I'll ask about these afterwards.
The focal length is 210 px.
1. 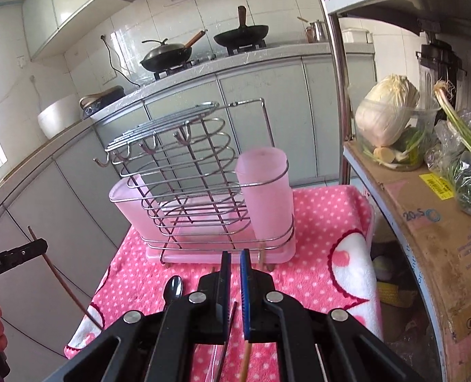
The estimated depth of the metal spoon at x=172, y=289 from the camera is 304 mm.
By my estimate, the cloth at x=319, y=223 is 344 mm from the camera.
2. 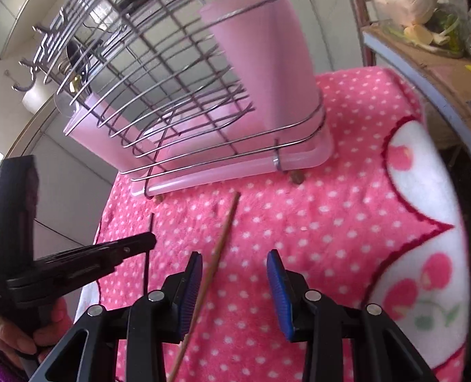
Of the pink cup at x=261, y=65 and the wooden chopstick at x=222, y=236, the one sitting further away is the wooden chopstick.
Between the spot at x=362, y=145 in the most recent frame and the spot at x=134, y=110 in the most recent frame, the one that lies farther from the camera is the spot at x=134, y=110 in the most recent frame.
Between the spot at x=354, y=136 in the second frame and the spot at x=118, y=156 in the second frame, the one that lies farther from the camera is the spot at x=118, y=156 in the second frame.
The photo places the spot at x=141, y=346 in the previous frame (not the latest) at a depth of 53 mm.
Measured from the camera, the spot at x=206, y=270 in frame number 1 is 336 mm away.
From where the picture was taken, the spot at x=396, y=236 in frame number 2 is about 129 mm away.
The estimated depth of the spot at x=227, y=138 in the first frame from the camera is 1039 mm.
